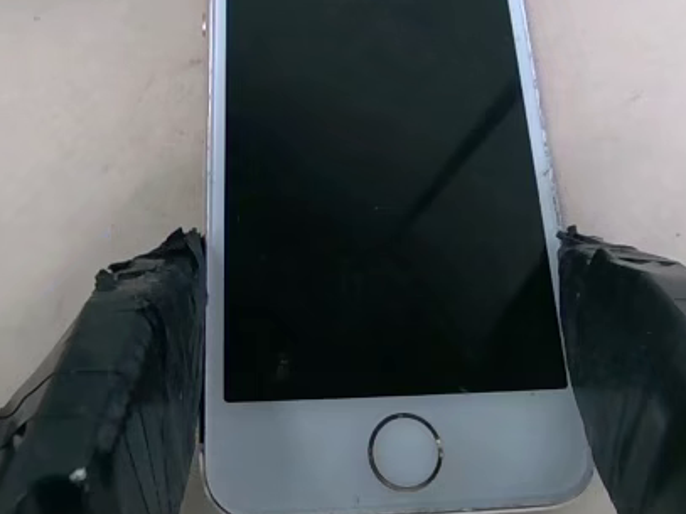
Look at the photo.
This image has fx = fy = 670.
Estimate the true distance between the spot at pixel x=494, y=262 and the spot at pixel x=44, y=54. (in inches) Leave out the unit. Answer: 3.3
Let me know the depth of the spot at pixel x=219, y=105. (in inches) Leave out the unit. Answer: 4.2
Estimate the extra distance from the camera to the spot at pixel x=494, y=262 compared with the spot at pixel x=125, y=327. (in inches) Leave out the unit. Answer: 1.3
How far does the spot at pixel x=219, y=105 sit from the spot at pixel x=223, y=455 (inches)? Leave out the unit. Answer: 2.1
